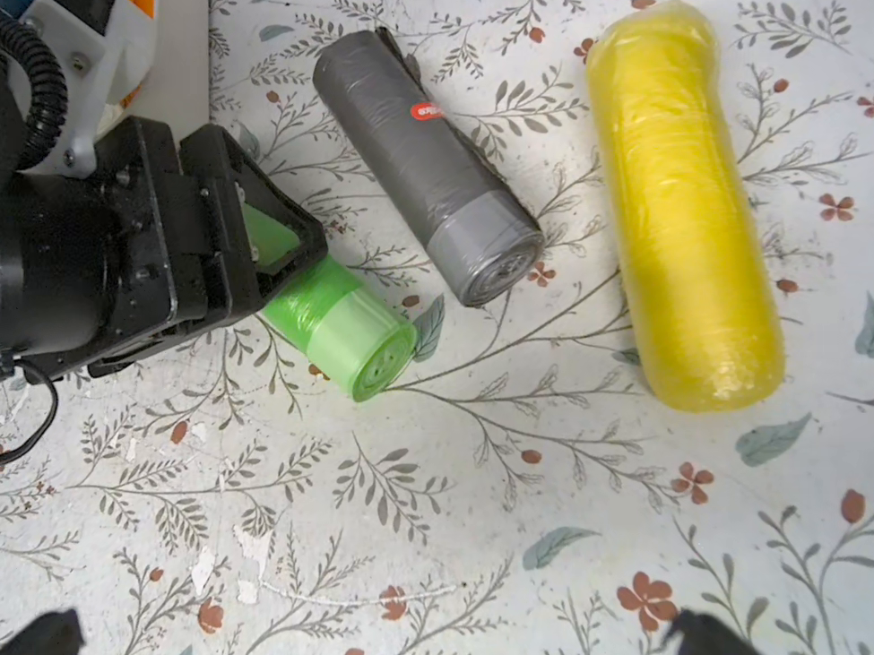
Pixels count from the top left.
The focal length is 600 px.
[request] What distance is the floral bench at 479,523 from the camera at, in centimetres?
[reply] about 25.5 centimetres
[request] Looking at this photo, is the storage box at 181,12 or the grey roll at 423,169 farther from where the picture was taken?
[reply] the storage box
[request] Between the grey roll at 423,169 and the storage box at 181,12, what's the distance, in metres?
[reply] about 0.170 metres
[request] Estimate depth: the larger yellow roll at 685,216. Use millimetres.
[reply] about 236 millimetres
